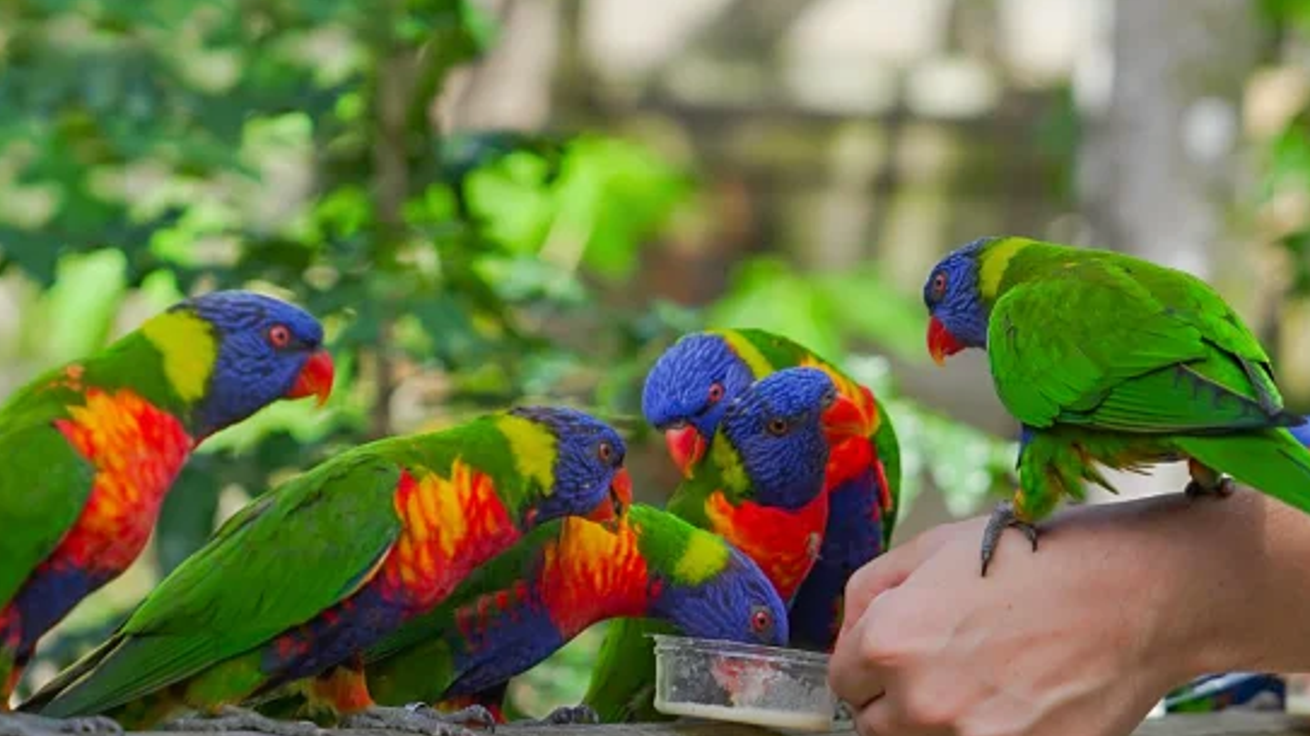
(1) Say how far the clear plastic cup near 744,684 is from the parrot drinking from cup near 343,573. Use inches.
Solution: Somewhere around 5.6 inches.
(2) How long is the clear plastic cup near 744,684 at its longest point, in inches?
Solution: 2.5 inches.
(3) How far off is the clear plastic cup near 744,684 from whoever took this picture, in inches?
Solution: Depth: 37.5 inches.
